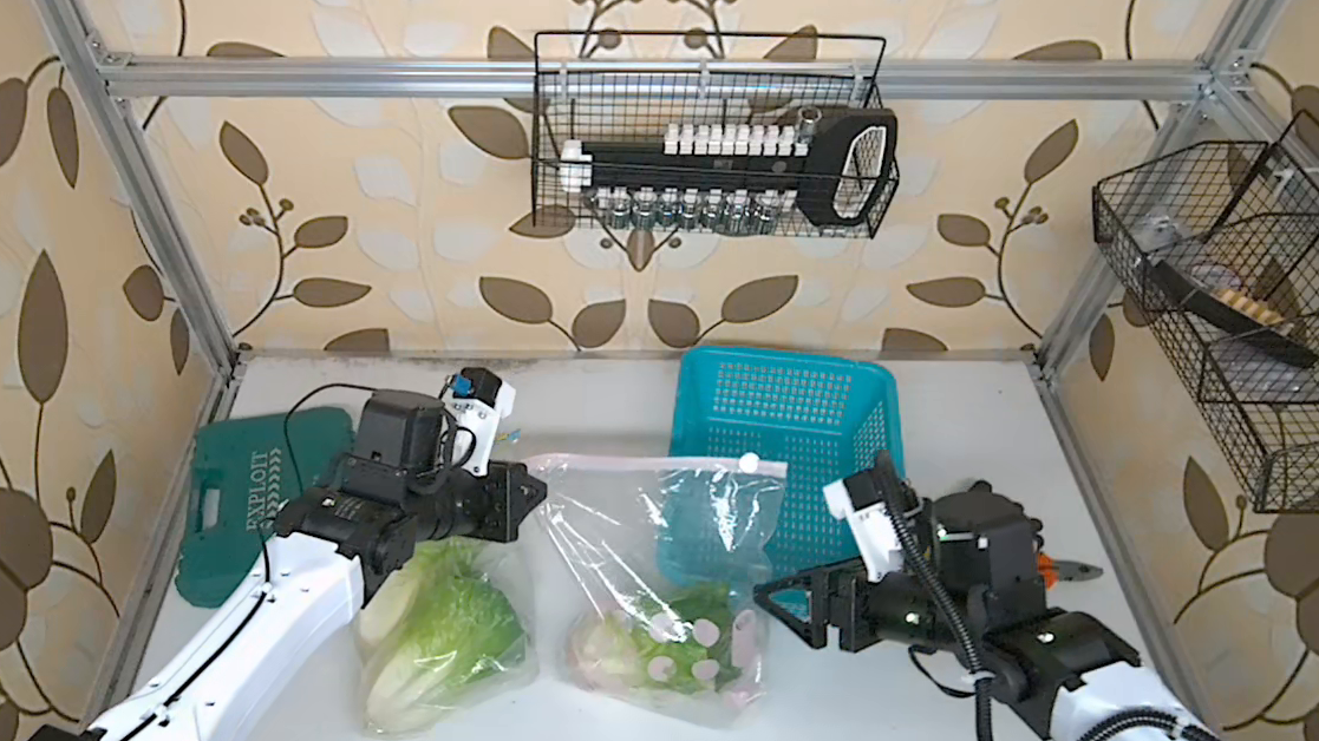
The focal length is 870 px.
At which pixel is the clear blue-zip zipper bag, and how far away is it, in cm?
(474, 658), 85.0 cm
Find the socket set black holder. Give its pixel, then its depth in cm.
(836, 164), 84.9 cm
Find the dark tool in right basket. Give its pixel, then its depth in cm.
(1167, 280), 77.3 cm
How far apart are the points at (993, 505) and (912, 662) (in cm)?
15.4
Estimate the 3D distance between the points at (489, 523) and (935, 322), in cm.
78.5
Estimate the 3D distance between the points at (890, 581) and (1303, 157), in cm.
58.3
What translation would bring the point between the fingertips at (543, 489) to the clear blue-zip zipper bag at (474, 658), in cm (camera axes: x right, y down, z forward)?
-6.9, 16.8, 2.2
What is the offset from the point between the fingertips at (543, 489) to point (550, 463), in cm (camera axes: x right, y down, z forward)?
0.7, -2.5, 0.1
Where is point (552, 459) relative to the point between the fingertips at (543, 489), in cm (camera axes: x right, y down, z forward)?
0.8, -2.8, -0.1
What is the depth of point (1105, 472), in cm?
115.3
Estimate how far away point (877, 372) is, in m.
1.08
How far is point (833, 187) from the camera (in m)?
0.87
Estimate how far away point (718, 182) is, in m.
0.86
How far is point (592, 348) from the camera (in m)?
1.26
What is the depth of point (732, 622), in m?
0.78
